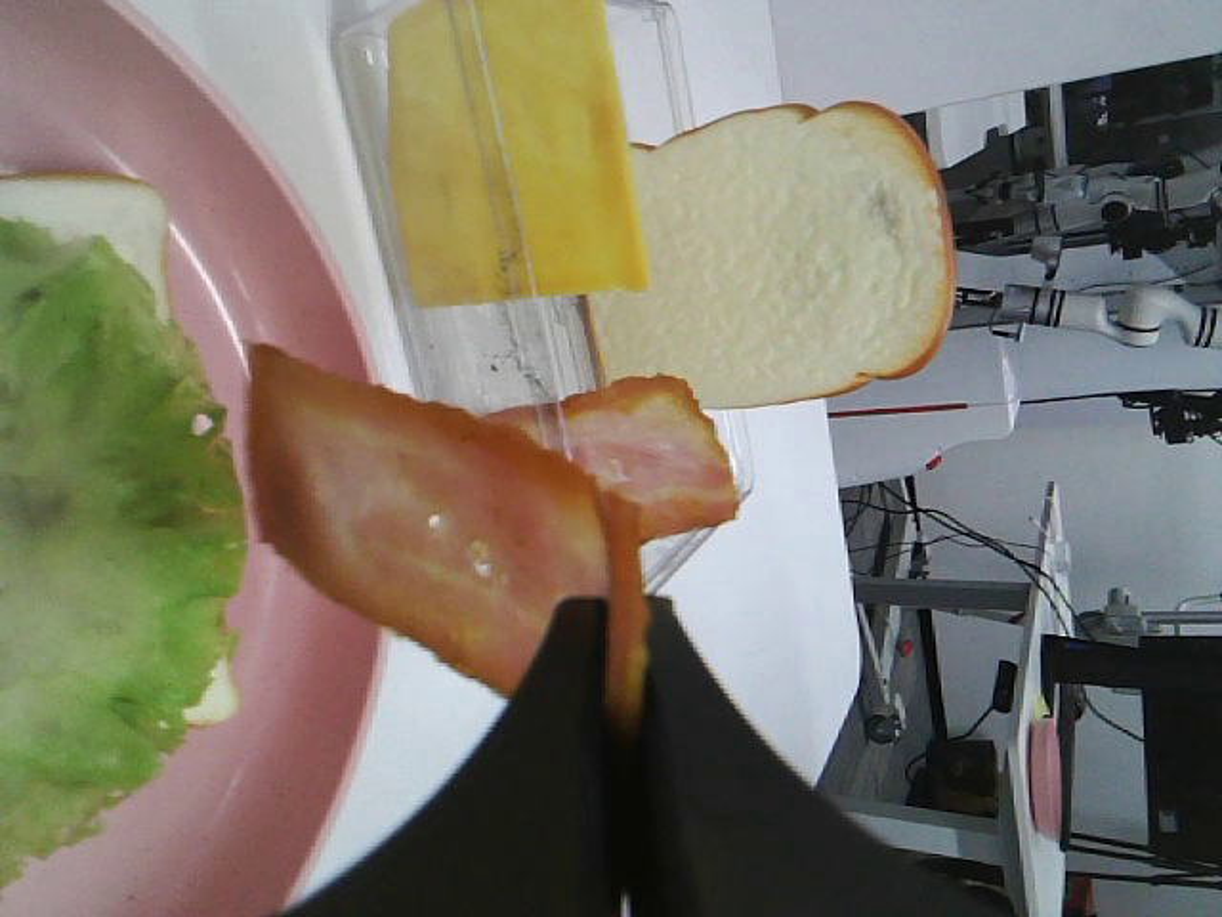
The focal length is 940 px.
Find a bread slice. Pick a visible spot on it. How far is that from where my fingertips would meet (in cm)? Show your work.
Where the fingertips would meet: pixel (606, 664), depth: about 12.1 cm
Bread slice: pixel (799, 239), depth: about 32.1 cm
Forward = object depth - fingertip depth = 32.1 - 12.1 = 20.0 cm
Right of the fingertips: about 6.5 cm
Down from the fingertips: about -9.2 cm
Distance = sqrt(forward^2 + right^2 + down^2) = sqrt(20.0^2 + 6.5^2 + (-9.2)^2) = 23.0 cm
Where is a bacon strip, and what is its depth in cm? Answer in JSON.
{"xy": [642, 434], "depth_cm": 24.2}
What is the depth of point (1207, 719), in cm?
177.6
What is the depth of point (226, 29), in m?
0.232
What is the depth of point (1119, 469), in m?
2.806
